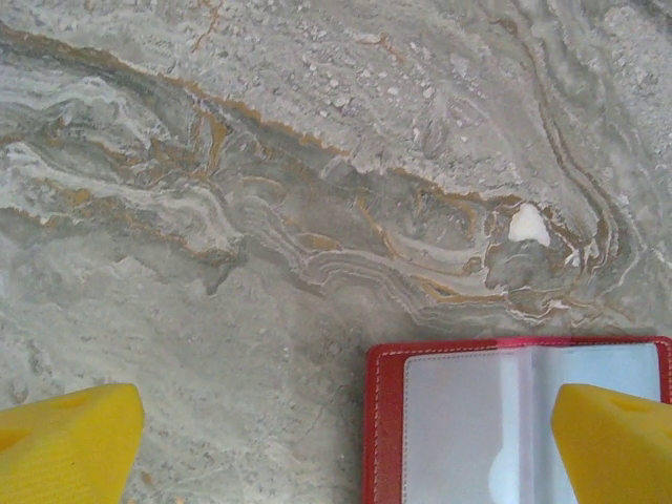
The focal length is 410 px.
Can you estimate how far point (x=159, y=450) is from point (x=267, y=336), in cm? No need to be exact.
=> 5 centimeters
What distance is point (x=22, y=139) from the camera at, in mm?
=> 129 millimeters
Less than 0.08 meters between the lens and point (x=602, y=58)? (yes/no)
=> no
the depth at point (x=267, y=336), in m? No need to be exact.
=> 0.15 meters
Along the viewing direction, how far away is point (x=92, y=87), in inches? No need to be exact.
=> 5 inches
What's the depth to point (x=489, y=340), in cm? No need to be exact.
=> 16 centimeters
